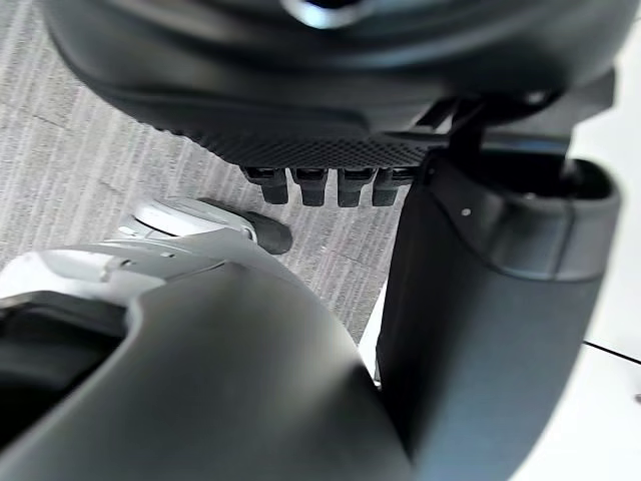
<question>Please tell me the depth of the spot at x=211, y=271 as seen from the camera.</question>
<answer>7.2 cm.</answer>
<question>Distance of the spot at x=108, y=123 from the lens?</question>
<answer>49.3 cm.</answer>
<question>Of the spot at x=442, y=427 and the spot at x=236, y=180, which is a longer way from the camera?</question>
<answer>The spot at x=236, y=180.</answer>
<question>If I'm looking through this camera, how far away is the spot at x=296, y=304?</question>
<answer>7.7 cm.</answer>
<question>Kindly provide the distance between the spot at x=442, y=427 and the spot at x=203, y=365.</question>
<answer>4.2 cm.</answer>
<question>Tell me the distance from the viewpoint to the spot at x=203, y=365.</question>
<answer>4.9 cm.</answer>
<question>Find the depth of the spot at x=387, y=341.</question>
<answer>6.2 cm.</answer>
